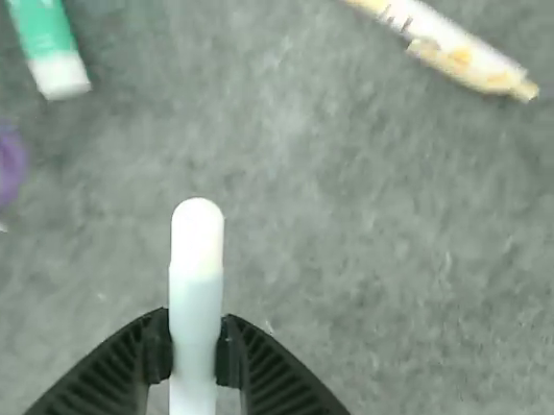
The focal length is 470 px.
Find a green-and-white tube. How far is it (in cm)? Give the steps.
Location: (46, 42)
Edge pixels: (24, 53), (73, 36)
Size in the image = √((73 - 24)² + (53 - 36)²) = 52 px
Actual size ≈ 2.0 cm
Depth = focal length × actual size / size in the image = 470 × 2.0 / 52 = 18.1 cm
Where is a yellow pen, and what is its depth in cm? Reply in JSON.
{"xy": [440, 44], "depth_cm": 19.3}
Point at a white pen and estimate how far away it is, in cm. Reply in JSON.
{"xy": [196, 270], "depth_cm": 11.5}
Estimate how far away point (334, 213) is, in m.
0.223
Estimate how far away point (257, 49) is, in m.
0.198
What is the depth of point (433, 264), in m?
0.232
